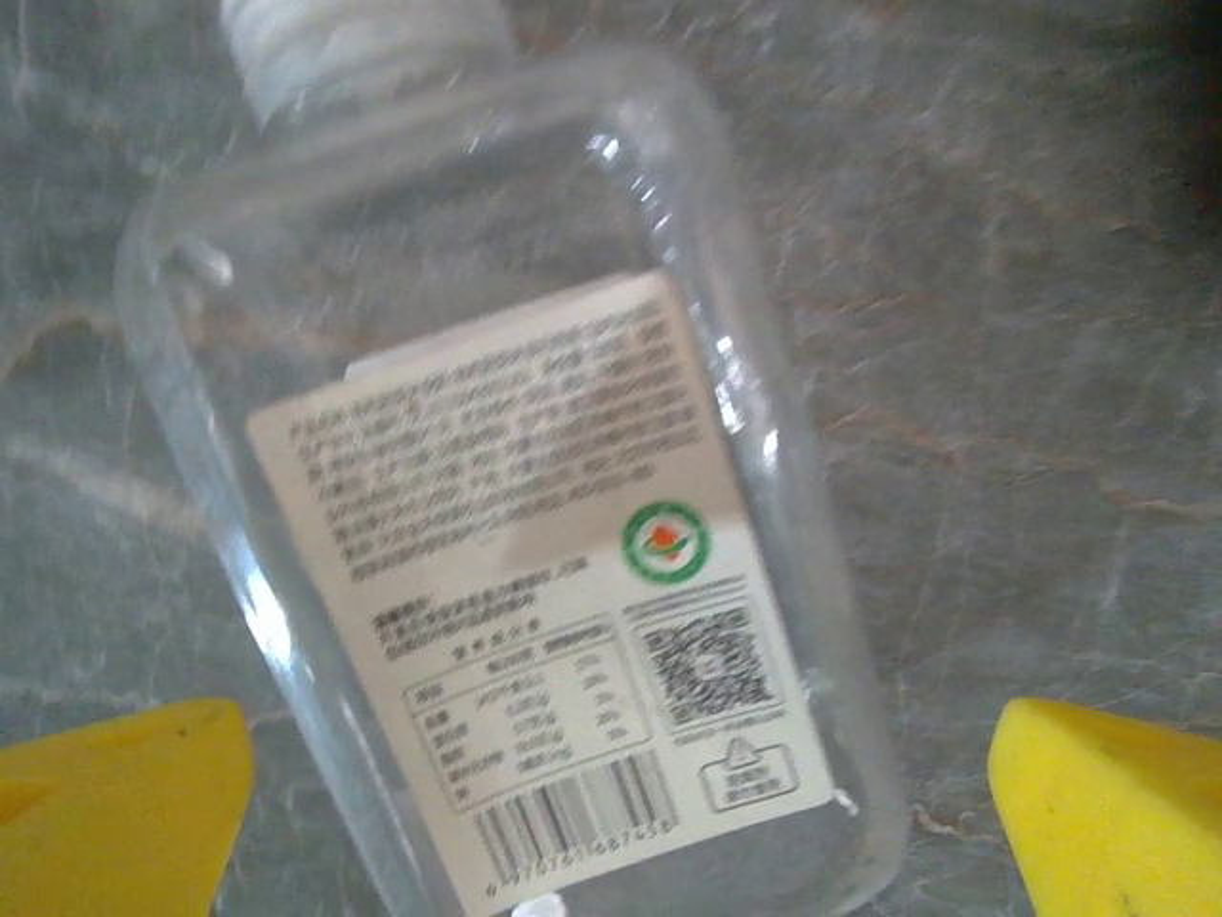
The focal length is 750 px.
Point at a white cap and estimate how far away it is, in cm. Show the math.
Pixel: (294, 48)
Edges: (237, 62), (499, 62)
Size in the image = 499 - 237 = 262 px
Real size ≈ 4.8 cm
Depth = focal length × real size / size in the image = 750 × 4.8 / 262 = 13.7 cm
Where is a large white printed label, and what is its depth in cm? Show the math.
Pixel: (545, 549)
Edges: (453, 328), (631, 861)
Size in the image = √((631 - 453)² + (861 - 328)²) = 562 px
Real size ≈ 8.6 cm
Depth = focal length × real size / size in the image = 750 × 8.6 / 562 = 11.5 cm
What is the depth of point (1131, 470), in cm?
16.7
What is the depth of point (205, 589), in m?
0.15
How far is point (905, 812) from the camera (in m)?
0.18
